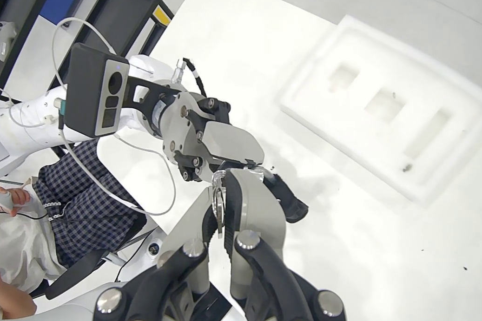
object length the white foam tray (centimetres): 31.6
the white foam tray width across (centimetres): 21.3
lens-to-white foam tray distance (centimetres): 37.9
